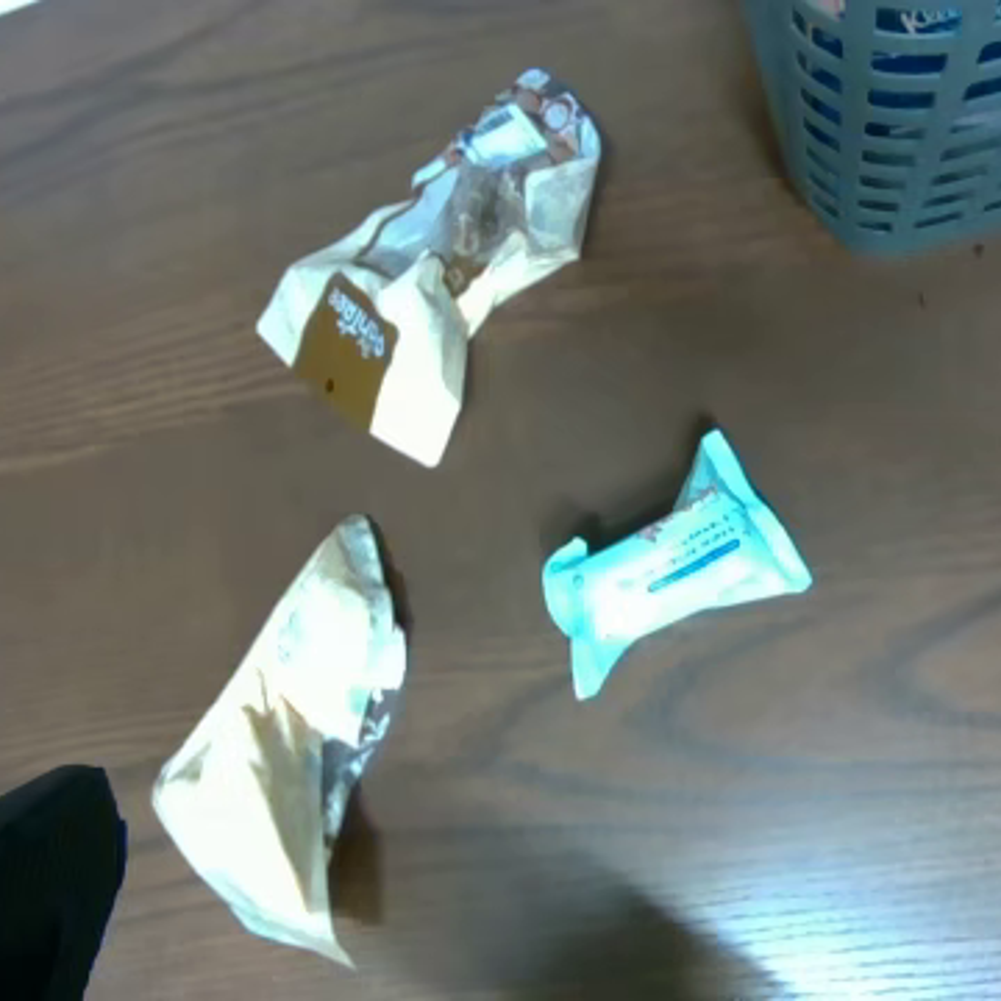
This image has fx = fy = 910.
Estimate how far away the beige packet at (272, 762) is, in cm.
43.8
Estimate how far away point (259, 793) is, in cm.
42.0
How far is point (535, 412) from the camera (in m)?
0.492
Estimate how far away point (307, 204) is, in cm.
55.3
